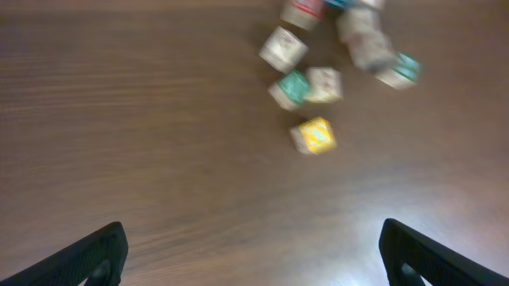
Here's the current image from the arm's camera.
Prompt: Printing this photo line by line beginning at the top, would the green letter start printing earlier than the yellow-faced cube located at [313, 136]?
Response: yes

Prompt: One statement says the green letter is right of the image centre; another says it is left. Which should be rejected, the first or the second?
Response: the second

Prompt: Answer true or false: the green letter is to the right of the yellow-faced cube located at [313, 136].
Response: true

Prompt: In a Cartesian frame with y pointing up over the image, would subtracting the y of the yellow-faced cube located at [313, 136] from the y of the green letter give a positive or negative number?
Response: positive

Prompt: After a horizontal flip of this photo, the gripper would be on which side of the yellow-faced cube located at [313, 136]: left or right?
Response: right

